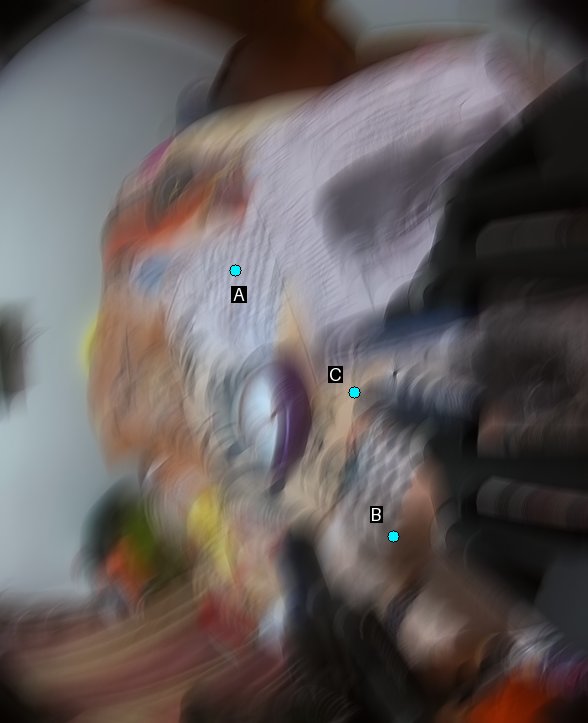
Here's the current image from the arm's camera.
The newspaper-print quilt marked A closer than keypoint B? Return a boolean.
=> False
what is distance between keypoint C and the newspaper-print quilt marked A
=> 7 inches
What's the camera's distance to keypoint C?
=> 8 inches
